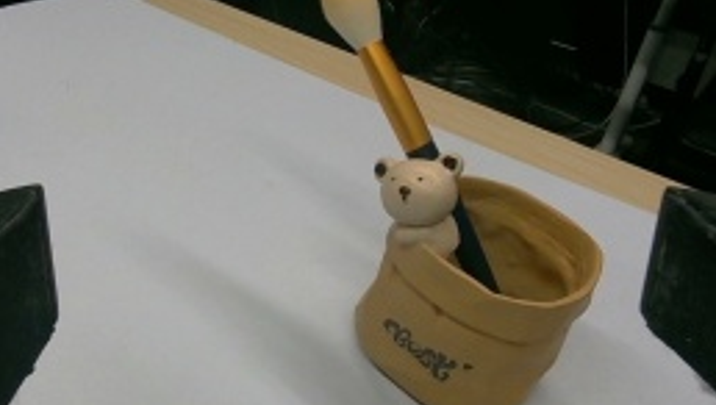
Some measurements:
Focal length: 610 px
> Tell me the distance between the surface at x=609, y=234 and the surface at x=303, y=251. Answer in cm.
18.5
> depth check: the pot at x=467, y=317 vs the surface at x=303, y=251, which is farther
surface at x=303, y=251
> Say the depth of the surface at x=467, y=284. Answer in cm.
21.6
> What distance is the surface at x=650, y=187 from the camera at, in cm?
46.4
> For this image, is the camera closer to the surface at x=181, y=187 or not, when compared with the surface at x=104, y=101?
Yes.
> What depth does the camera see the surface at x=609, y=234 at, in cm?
37.8
